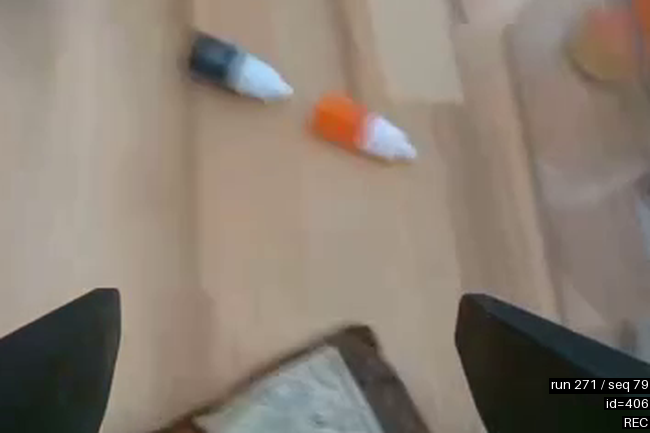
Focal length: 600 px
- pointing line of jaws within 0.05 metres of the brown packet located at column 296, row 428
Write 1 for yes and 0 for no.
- 0
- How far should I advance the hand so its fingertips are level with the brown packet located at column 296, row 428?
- About 0.087 metres
